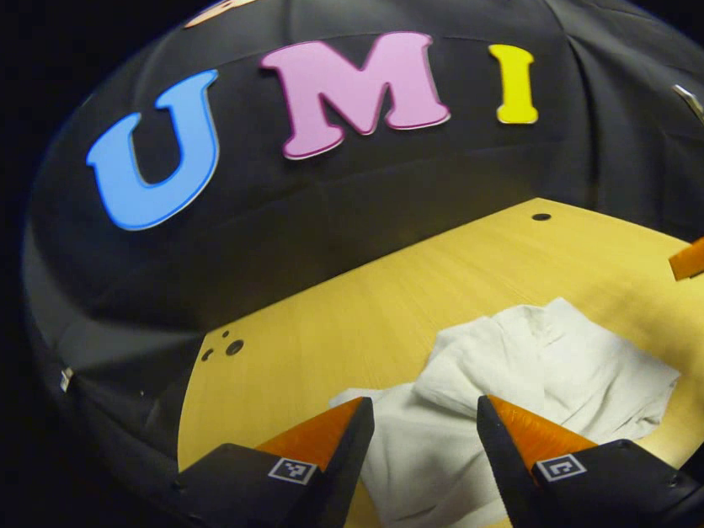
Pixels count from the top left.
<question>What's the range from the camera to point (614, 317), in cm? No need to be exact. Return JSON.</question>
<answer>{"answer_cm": 23}</answer>
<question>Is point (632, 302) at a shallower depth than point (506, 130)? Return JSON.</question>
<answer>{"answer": true}</answer>
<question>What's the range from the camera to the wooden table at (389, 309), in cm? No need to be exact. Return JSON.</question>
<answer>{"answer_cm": 48}</answer>
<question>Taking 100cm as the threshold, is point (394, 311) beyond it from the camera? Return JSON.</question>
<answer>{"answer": false}</answer>
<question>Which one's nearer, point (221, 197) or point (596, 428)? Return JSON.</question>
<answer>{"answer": "point (596, 428)"}</answer>
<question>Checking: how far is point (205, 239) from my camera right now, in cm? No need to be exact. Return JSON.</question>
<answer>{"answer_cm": 51}</answer>
